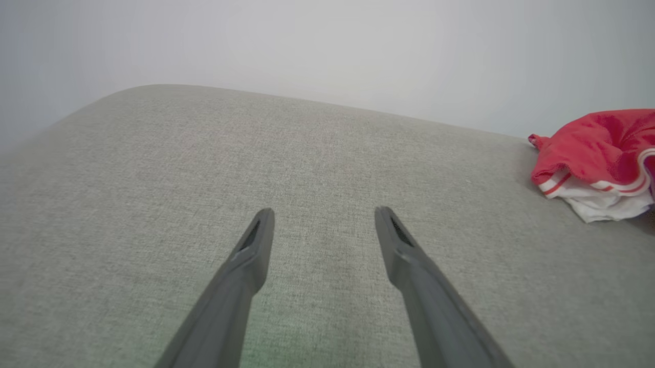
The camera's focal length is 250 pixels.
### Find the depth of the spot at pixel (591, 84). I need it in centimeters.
About 47.0 cm.

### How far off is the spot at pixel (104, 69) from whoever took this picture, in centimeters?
About 51.6 cm.

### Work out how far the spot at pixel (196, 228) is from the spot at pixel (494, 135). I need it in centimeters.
About 37.8 cm.

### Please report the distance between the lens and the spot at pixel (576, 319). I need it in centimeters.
About 14.5 cm.

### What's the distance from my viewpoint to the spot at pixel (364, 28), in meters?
About 0.434 m.

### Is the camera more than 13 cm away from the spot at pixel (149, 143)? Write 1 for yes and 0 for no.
1

